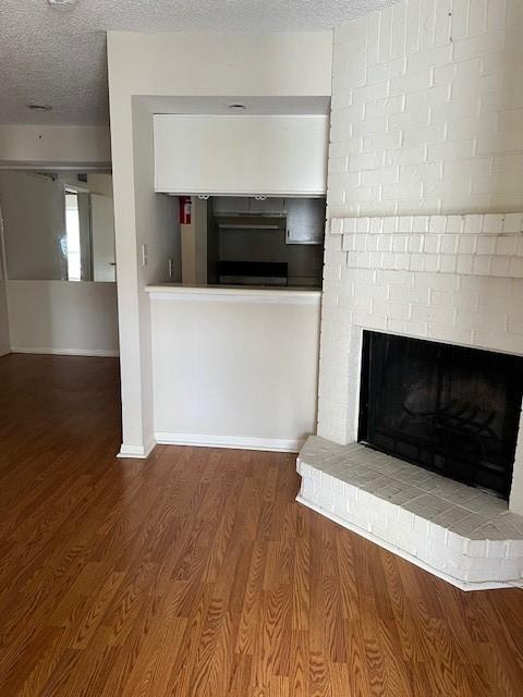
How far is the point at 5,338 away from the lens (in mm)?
5785

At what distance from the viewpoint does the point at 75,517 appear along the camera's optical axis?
7.98 ft

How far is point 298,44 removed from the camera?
256 centimetres

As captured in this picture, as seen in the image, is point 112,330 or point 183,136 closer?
point 183,136

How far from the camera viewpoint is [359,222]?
2443mm

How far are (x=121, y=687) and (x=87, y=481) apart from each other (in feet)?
4.75

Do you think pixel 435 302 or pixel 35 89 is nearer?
pixel 435 302

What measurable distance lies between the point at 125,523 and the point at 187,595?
621mm

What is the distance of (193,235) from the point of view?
4.44 m

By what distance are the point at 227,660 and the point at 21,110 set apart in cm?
433

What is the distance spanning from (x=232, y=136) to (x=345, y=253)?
111 centimetres

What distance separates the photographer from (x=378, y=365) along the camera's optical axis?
2699 millimetres

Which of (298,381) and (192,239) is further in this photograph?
(192,239)

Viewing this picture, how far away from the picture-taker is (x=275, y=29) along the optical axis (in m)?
2.52

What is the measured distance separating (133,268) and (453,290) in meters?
1.76

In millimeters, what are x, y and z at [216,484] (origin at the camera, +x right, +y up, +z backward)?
(-255, -764, -2775)

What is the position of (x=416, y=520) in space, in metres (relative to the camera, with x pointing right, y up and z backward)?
(0.66, -0.73, -2.10)

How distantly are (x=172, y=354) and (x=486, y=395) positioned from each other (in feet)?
6.14

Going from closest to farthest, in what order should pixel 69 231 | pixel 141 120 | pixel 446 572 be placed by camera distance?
pixel 446 572 < pixel 141 120 < pixel 69 231

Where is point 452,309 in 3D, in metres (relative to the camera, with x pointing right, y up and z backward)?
(0.85, 0.17, -2.18)

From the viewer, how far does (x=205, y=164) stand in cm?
308

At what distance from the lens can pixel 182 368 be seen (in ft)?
10.6

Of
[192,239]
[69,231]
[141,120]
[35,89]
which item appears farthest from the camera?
[69,231]
